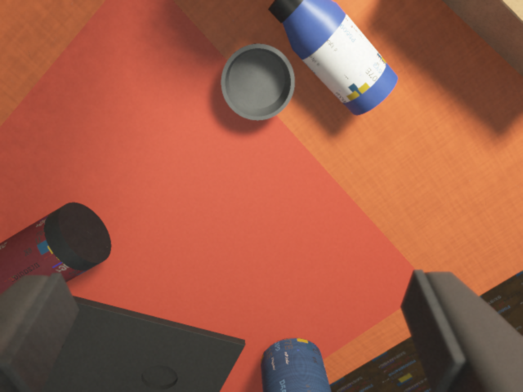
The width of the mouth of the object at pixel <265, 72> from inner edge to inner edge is 0.051m.
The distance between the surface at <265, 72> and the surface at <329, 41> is 0.061m.
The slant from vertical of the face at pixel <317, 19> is 66°.
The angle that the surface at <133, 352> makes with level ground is 0°.
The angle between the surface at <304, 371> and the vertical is 0°.
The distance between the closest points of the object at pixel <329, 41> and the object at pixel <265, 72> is 0.007m.
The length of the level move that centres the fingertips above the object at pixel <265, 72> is 0.028m.
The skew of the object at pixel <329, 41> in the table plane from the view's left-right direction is 44°.
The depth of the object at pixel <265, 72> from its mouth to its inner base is 0.016m.
